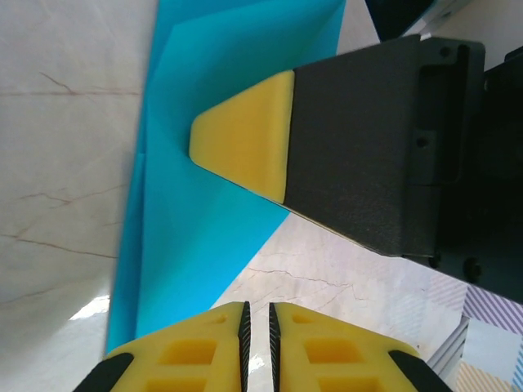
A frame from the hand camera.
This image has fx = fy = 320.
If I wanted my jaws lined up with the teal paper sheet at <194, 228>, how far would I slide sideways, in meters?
0.02m left, roughly.
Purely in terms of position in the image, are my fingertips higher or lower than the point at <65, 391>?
The fingertips are higher in the image.
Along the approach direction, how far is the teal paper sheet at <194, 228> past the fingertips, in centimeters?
About 3cm, forward only.
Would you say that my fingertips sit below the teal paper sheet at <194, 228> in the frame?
Yes.
